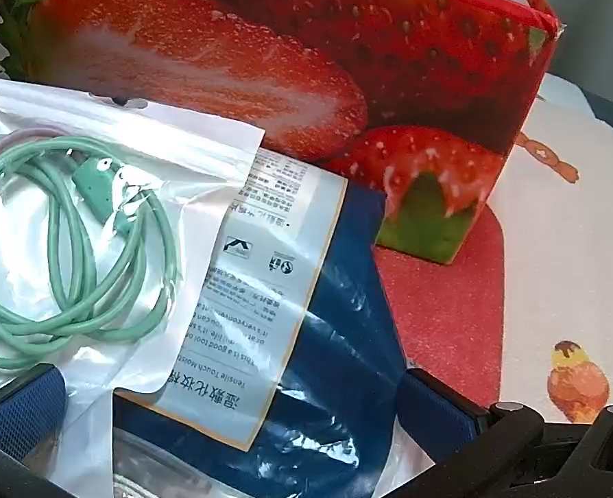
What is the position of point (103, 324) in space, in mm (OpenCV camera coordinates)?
(-61, 23, 145)

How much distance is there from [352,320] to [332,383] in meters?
0.022

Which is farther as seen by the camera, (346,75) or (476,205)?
(476,205)

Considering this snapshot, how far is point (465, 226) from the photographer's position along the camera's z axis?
0.728 feet

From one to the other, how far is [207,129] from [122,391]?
99 mm

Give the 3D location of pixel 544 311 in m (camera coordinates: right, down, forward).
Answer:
(0.119, 0.030, 0.234)

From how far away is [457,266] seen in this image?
244 millimetres

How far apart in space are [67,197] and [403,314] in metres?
0.145

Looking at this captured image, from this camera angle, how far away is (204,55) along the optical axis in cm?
18.9

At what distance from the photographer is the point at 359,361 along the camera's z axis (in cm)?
15.9

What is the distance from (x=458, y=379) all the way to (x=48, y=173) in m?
0.177

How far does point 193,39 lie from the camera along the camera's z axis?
18.5 cm

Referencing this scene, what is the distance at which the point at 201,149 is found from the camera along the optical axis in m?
0.178

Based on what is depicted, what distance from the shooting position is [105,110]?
6.85 inches

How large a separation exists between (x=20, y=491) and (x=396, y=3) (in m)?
0.169

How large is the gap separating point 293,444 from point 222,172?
0.307ft

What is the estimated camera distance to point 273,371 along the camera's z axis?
154mm

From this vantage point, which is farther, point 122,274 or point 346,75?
point 346,75

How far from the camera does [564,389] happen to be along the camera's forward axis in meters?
0.205

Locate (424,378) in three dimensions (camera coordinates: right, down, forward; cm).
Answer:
(3.2, 3.4, 13.1)

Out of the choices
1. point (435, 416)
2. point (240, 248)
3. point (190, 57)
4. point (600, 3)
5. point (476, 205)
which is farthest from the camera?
point (600, 3)

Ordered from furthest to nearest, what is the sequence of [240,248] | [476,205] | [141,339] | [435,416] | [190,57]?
1. [476,205]
2. [190,57]
3. [240,248]
4. [141,339]
5. [435,416]
